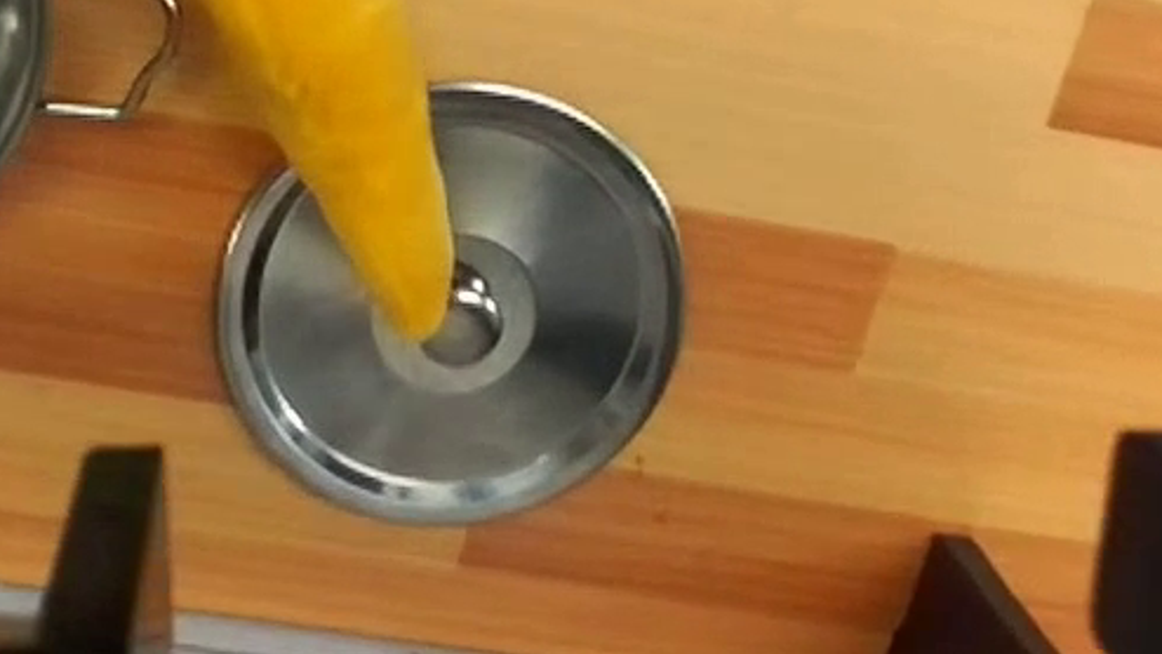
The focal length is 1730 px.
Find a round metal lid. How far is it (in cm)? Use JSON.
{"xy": [438, 431], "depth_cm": 38.7}
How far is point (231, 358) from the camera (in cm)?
37.7
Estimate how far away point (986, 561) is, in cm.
40.0
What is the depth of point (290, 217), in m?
0.367
